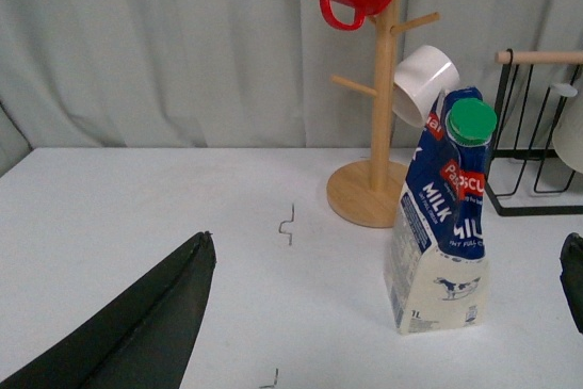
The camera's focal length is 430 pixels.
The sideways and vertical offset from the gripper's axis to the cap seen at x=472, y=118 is 7.6cm right and 5.2cm down.
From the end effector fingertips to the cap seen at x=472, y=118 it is 19.3cm.
